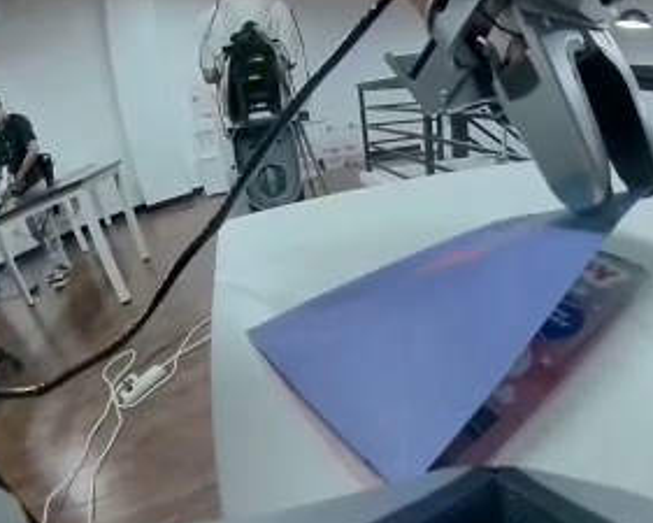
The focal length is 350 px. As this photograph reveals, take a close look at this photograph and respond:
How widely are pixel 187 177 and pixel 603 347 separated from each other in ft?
15.860

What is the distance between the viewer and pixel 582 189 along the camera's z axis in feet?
0.406

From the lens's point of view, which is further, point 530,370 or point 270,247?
point 270,247

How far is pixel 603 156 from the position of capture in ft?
0.388

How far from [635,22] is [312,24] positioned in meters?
4.442

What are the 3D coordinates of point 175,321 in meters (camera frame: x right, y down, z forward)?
(-0.836, 0.310, 2.043)

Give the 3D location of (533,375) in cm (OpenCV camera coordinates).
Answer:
(8.5, 5.0, 12.8)

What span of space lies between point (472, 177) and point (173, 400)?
145.9cm

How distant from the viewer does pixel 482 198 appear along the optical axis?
0.364 m

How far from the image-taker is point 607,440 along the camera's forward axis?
0.089 meters

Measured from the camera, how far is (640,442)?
0.267 feet

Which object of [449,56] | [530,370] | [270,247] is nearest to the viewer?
[530,370]

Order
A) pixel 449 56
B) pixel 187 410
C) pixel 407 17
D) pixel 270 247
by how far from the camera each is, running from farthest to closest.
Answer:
pixel 407 17, pixel 187 410, pixel 270 247, pixel 449 56

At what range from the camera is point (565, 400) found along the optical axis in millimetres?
111

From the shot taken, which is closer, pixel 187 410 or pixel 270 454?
pixel 270 454

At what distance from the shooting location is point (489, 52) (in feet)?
0.516

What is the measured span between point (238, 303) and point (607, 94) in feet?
0.930

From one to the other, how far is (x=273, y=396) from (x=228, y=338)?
2.65 inches

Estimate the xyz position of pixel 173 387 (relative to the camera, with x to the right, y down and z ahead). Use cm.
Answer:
(-66.7, 49.6, 152.3)

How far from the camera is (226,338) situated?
0.750 ft

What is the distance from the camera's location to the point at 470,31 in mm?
156

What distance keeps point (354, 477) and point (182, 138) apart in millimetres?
4763
